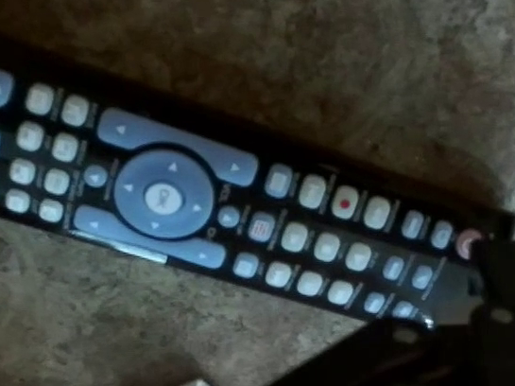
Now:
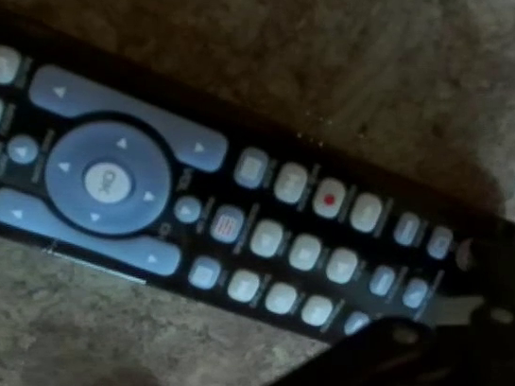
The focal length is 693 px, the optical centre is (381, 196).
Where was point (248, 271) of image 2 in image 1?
[281, 263]
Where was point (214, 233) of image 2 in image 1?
[251, 234]
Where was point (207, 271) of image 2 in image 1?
[247, 263]
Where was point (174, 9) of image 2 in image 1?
[218, 51]
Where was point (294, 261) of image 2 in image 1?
[318, 254]
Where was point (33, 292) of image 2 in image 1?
[96, 288]
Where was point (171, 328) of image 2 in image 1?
[211, 319]
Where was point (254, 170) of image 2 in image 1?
[281, 183]
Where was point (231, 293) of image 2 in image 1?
[269, 281]
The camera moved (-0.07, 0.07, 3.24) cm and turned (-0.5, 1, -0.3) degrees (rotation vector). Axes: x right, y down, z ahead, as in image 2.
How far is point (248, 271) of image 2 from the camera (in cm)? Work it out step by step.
In image 1: (281, 263)
Lens distortion: small
Corrected for the turn = (281, 263) rotated by (0.5, -1, 0.3) degrees = (268, 257)
Shift in x = 268 - 248 = 20 px
Pixels from centre = 268 - 381 = -113 px
Depth = (focal length * move right - pixels from centre * move ahead) / shift = (693 * (-0.07) - (-113) * 3.24) / 20 = (-48.51 - (-366.12)) / 20 = 317.61 / 20 = 15.9 cm
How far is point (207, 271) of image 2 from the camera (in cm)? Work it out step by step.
In image 1: (247, 263)
Lens distortion: small
Corrected for the turn = (247, 263) rotated by (0.5, -1, 0.3) degrees = (234, 256)
Shift in x = 234 - 207 = 27 px
Pixels from centre = 234 - 381 = -147 px
Depth = (focal length * move right - pixels from centre * move ahead) / shift = (693 * (-0.07) - (-147) * 3.24) / 27 = (-48.51 - (-476.28)) / 27 = 427.77 / 27 = 15.8 cm
